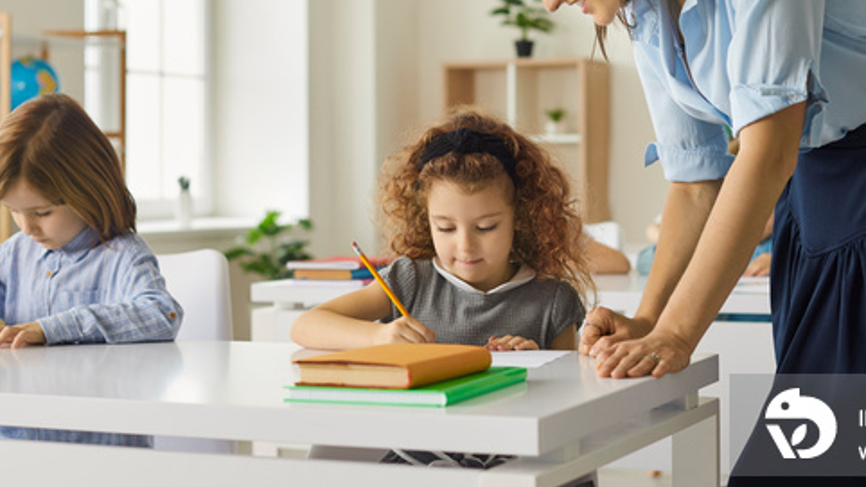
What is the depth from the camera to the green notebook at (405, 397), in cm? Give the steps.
Opposite edges: (285, 400), (526, 379)
Actual span across the line of sight ≈ 21.0 cm
Apparent span = √((526 − 285)² + (400 − 379)²) = 242 px
Focal length ≈ 1340 px
Depth = focal length × actual span ÷ apparent span = 1340 × 21.0 ÷ 242 = 116.3 cm
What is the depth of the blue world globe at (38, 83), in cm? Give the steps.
Opposite edges: (15, 59), (15, 109)
Actual span across the line of sight ≈ 14.9 cm
Apparent span = 109 − 59 = 50 px
Depth = focal length × actual span ÷ apparent span = 1340 × 14.9 ÷ 50 = 399.3 cm
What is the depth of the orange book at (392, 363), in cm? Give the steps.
Opposite edges: (292, 363), (492, 363)
Actual span across the line of sight ≈ 17.8 cm
Apparent span = 492 − 292 = 200 px
Depth = focal length × actual span ÷ apparent span = 1340 × 17.8 ÷ 200 = 119.3 cm
